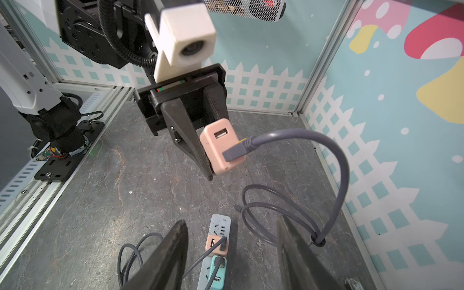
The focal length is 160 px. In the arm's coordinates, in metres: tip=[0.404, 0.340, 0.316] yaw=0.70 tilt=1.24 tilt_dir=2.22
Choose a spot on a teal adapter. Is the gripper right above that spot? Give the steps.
Teal adapter: at (220, 274)
Where the gripper would land: (207, 280)
Gap right in the image: about 0.021 m
Gap up in the image: about 0.009 m
Image right, in the arm's axes = (cos(yaw), sin(yaw)) = (cos(0.70), sin(0.70)) = (0.765, 0.644)
Image up, in the arm's axes = (-sin(yaw), cos(yaw)) = (-0.644, 0.765)
Move = gap right * image right + gap up * image up = 0.021 * (0.765, 0.644) + 0.009 * (-0.644, 0.765) = (0.010, 0.020) m
New position = tip + move = (0.404, 0.340) + (0.010, 0.020) = (0.414, 0.360) m
Length of the move = sqrt(0.010^2 + 0.020^2) = 0.022 m
Lined up (within 0.02 m)? 0.022 >= 0.02, so no
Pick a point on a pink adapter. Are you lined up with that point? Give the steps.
Pink adapter: at (216, 251)
Where the gripper would land: (207, 280)
Gap right in the image: about 0.015 m
Gap up in the image: about 0.042 m
Image right, in the arm's axes = (cos(yaw), sin(yaw)) = (cos(0.70), sin(0.70)) = (0.765, 0.644)
Image up, in the arm's axes = (-sin(yaw), cos(yaw)) = (-0.644, 0.765)
Move = gap right * image right + gap up * image up = 0.015 * (0.765, 0.644) + 0.042 * (-0.644, 0.765) = (-0.016, 0.042) m
New position = tip + move = (0.404, 0.340) + (-0.016, 0.042) = (0.388, 0.382) m
Length of the move = sqrt((-0.016)^2 + 0.042^2) = 0.045 m
Lined up (within 0.02 m)? 0.045 >= 0.02, so no
